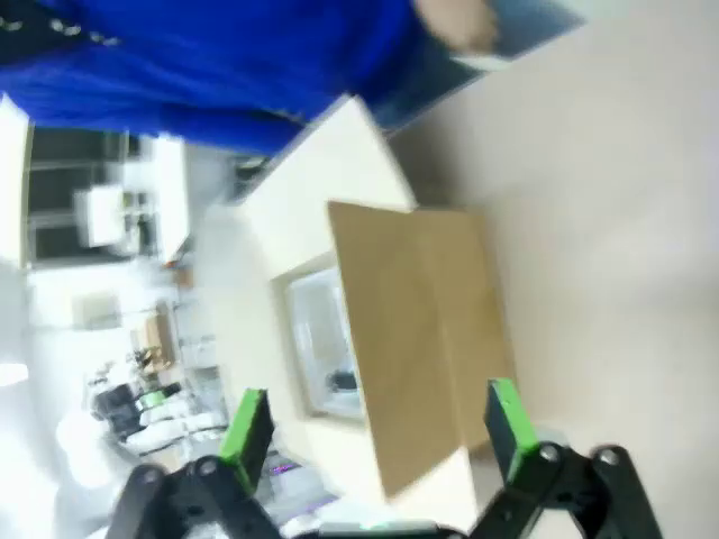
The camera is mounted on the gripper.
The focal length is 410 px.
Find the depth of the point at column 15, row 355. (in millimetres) The point at column 15, row 355 sits about 3273 millimetres away.
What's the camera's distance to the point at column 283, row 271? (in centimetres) The camera is 61.1 centimetres from the point at column 283, row 271.
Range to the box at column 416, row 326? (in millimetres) 349 millimetres from the camera.
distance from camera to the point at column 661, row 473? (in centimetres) 28.0 centimetres, roughly.
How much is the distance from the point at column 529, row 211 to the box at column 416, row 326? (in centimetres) roughly 16.8 centimetres
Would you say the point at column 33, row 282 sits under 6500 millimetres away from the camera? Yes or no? Yes.
